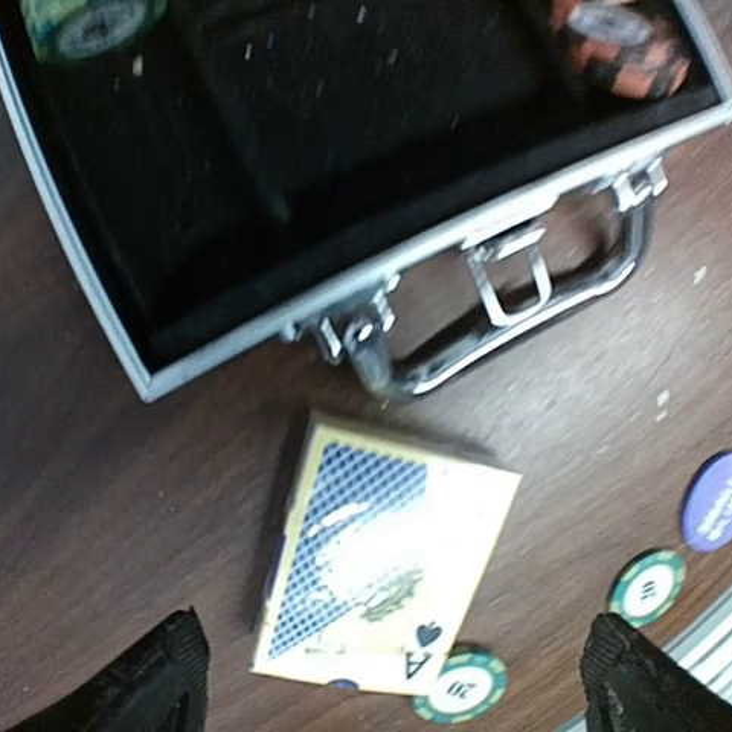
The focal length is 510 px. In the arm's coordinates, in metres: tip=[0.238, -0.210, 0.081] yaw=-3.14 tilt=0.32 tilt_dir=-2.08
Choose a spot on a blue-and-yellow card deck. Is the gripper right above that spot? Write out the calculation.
Blue-and-yellow card deck: at (395, 519)
Spot straight below the gripper: (366, 534)
Error right in the picture ≈ 0.008 m
Error up in the picture ≈ 0.004 m
Picture right, in the arm's axes = (cos(yaw), sin(yaw)) = (cos(-3.14), sin(-3.14)) = (-1.000, -0.002)
Picture up, in the arm's axes = (-sin(yaw), cos(yaw)) = (0.002, -1.000)
Move = error right · picture right + error up · picture up = 0.008 · (-1.000, -0.002) + 0.004 · (0.002, -1.000) = (-0.008, -0.004) m
Goal = tip + move = (0.238, -0.210) + (-0.008, -0.004) = (0.230, -0.214) m
Length of the move = √((-0.008)² + (-0.004)²) = 0.009 m
Lined up (within 0.02 m)? 0.009 < 0.02, so yes
